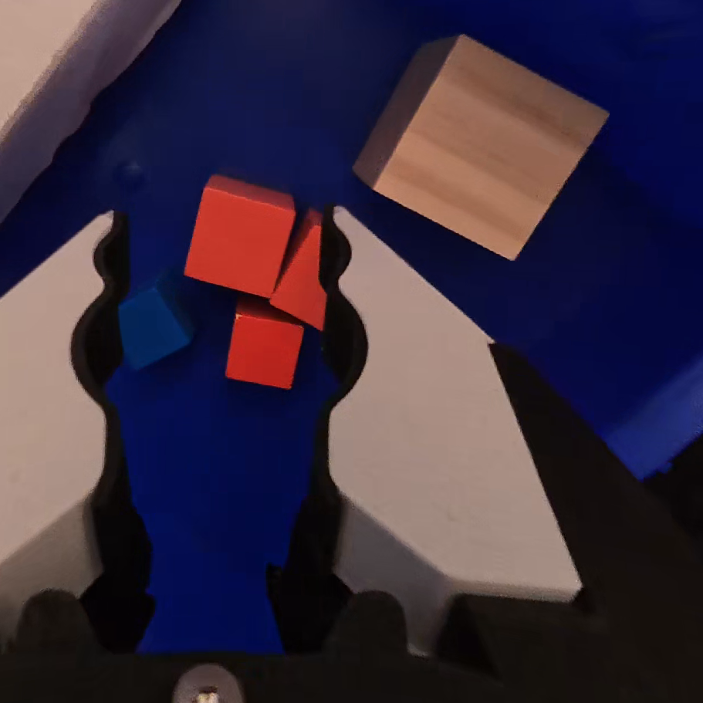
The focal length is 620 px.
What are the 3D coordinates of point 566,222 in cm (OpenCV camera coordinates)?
(6.0, -4.0, 19.7)

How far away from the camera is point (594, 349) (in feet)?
0.632

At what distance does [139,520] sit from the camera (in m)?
0.218

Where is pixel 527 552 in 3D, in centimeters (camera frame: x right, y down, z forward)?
(1.7, 2.0, 7.3)

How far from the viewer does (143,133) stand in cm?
17.1

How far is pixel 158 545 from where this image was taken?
0.221 metres

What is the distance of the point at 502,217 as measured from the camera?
0.154 m

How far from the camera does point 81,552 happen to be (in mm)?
70

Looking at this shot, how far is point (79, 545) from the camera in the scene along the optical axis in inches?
2.74

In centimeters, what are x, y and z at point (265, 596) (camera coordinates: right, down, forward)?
(-3.4, 8.5, 23.4)

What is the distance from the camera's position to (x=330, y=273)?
0.126 m

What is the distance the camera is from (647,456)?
0.568 feet
